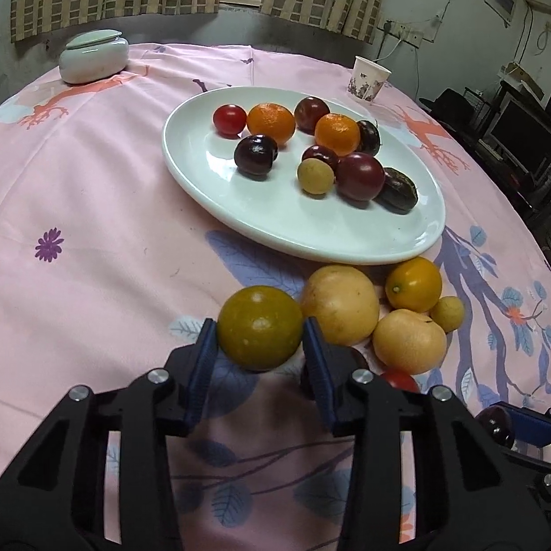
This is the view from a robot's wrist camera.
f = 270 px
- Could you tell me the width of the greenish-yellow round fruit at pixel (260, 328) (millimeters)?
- 37 millimeters.
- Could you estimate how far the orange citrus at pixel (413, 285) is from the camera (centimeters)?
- 14.3 centimeters.
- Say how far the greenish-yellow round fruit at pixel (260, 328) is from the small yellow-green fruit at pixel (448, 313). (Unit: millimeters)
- 133 millimeters.
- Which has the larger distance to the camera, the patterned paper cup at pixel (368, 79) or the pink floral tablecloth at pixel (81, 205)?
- The patterned paper cup.
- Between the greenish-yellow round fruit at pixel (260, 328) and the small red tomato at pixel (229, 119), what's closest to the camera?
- The greenish-yellow round fruit.
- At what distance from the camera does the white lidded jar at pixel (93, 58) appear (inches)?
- 12.0 inches.
